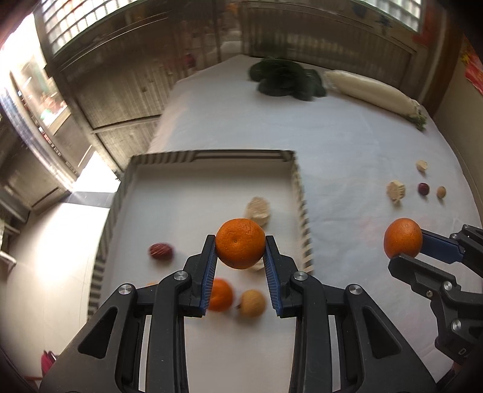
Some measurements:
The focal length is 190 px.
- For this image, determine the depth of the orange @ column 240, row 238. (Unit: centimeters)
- roughly 10.6 centimeters
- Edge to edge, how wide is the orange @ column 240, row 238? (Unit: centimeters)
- roughly 2.9 centimeters
